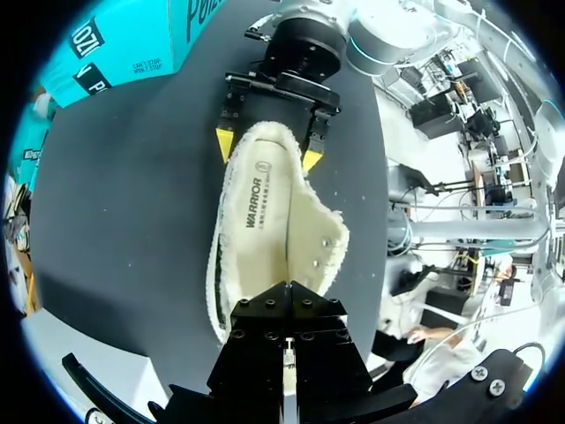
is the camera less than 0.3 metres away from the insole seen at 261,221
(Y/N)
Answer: Y
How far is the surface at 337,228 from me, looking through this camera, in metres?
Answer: It's 0.137 metres away.
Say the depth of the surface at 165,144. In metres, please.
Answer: 0.176 metres, roughly.
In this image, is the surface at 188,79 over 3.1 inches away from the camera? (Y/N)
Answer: Y
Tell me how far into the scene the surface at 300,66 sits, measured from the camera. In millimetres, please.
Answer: It's about 137 millimetres away.
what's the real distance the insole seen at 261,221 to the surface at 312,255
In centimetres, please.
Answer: 6.8 centimetres
